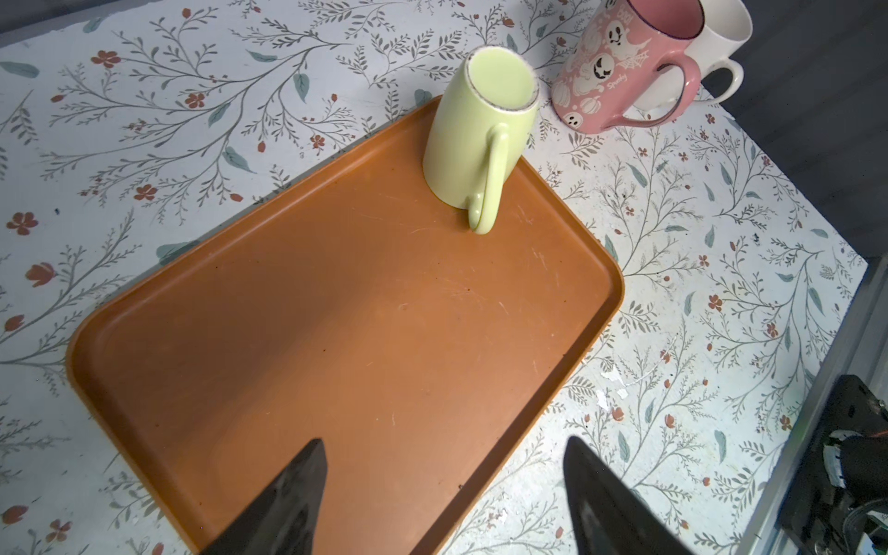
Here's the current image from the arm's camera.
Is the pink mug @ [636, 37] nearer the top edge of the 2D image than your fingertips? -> yes
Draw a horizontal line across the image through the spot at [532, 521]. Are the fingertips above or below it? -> above
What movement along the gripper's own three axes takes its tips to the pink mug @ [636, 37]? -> 16.3 cm right / 13.9 cm up / 25.8 cm forward
